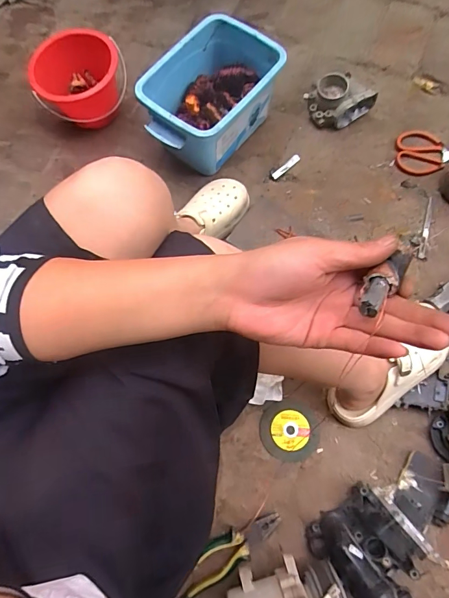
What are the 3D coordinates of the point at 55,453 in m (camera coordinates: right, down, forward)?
(-0.139, 0.127, 0.331)

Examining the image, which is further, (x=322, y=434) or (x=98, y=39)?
(x=98, y=39)

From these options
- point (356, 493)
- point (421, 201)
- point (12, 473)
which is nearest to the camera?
point (12, 473)

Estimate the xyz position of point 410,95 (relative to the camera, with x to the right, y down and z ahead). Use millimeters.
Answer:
(398, -437, 860)

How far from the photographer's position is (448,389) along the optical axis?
67.4 cm

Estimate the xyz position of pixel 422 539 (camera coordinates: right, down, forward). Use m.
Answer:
(0.275, 0.334, 0.559)

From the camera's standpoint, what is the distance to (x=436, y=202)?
0.797m

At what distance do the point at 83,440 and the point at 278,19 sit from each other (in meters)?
0.976

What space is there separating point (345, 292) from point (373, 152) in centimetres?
66.0

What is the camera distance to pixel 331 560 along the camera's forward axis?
61.3cm

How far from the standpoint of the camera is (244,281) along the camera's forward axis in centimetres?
27.2

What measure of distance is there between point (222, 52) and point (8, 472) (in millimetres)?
818

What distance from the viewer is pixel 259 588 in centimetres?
57.0

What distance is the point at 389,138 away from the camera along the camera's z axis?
0.837 meters

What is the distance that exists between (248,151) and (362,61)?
0.316 metres

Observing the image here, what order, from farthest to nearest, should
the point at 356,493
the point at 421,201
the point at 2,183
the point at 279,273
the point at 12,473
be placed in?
the point at 2,183, the point at 421,201, the point at 356,493, the point at 12,473, the point at 279,273

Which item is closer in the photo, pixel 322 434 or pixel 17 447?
pixel 17 447

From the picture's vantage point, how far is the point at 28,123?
0.947 metres

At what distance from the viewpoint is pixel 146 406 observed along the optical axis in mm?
350

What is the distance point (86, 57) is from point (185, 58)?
225 millimetres

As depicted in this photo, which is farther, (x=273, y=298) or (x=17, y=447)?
(x=17, y=447)

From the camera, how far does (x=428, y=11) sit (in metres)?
0.899

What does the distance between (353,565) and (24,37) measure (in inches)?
53.52
